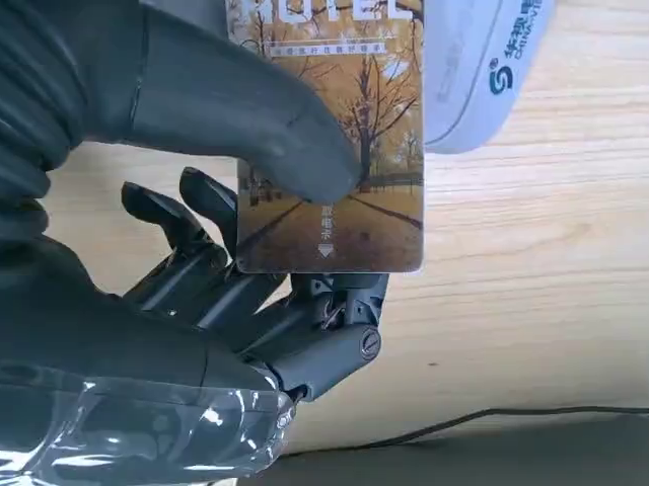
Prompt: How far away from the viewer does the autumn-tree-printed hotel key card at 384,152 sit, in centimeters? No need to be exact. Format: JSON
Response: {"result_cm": 12}

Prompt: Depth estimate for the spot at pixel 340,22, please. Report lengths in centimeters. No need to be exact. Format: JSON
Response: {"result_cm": 12}

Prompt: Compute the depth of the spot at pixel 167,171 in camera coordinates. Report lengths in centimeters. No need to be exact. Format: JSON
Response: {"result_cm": 22}

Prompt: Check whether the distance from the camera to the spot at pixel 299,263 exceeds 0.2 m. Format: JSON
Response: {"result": false}

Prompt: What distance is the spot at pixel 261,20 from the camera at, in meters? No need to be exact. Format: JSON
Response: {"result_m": 0.12}

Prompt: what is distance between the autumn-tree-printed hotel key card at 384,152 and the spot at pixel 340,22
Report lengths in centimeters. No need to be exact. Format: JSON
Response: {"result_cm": 4}

